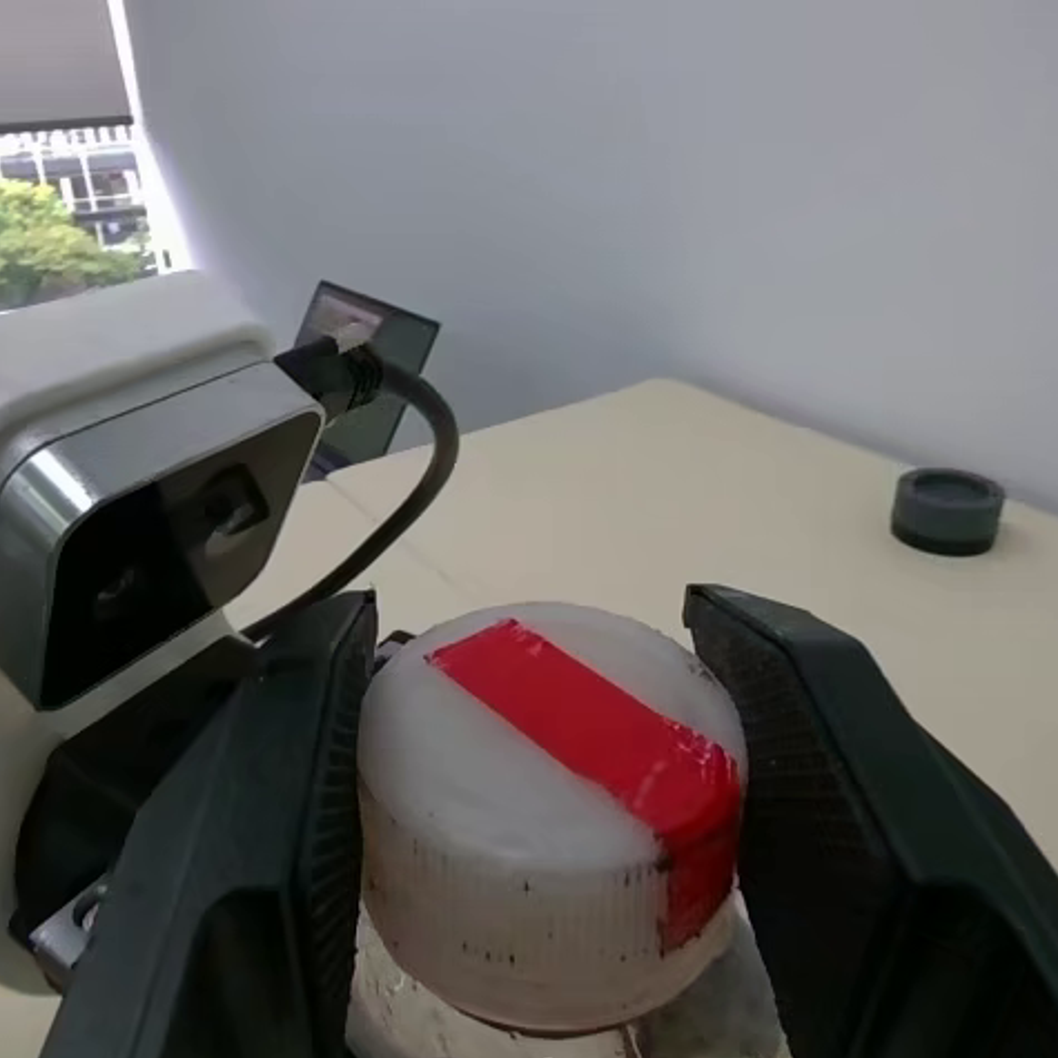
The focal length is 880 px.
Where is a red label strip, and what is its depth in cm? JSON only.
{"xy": [660, 767], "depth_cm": 7.7}
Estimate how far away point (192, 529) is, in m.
0.113
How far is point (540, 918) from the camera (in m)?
0.074
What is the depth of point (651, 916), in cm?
7.4
